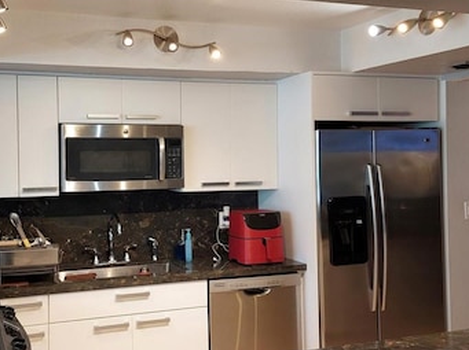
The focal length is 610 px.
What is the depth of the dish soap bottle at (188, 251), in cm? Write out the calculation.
Edges: (187, 228), (189, 270)
Actual size ≈ 28.5 cm
Apparent size = √((189 - 187)² + (270 - 228)²) = 42 px
Depth = focal length × actual size / apparent size = 610 × 28.5 / 42 = 413.9 cm
